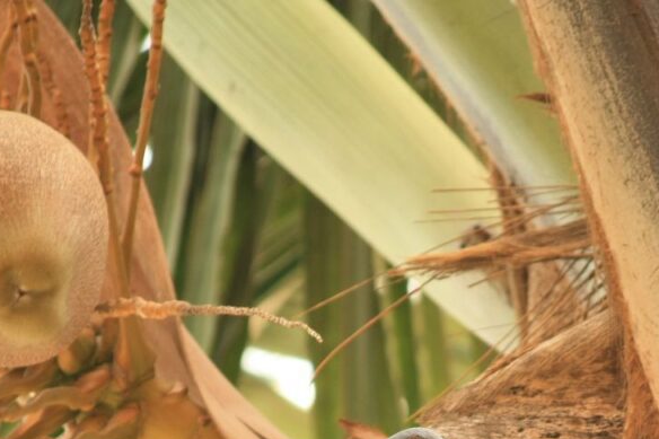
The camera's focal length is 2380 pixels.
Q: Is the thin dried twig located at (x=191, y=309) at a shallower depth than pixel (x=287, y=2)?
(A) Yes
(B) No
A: A
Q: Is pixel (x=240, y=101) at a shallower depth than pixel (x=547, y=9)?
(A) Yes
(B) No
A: B
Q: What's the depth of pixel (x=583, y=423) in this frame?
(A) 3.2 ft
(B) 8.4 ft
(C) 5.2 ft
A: C
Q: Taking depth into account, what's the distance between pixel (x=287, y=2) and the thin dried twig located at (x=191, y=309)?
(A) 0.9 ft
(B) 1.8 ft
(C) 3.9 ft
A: B
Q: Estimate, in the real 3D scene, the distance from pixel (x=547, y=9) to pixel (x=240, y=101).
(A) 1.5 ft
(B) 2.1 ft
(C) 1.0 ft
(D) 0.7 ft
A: A
